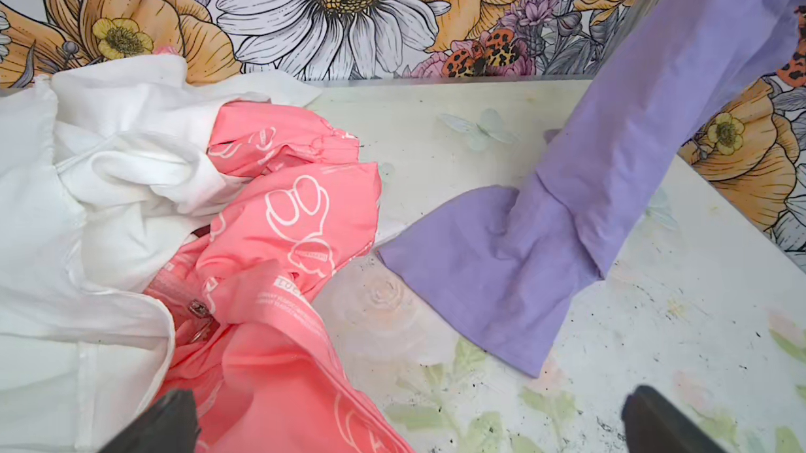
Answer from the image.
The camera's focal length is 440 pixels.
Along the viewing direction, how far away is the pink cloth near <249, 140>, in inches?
It's roughly 12.5 inches from the lens.
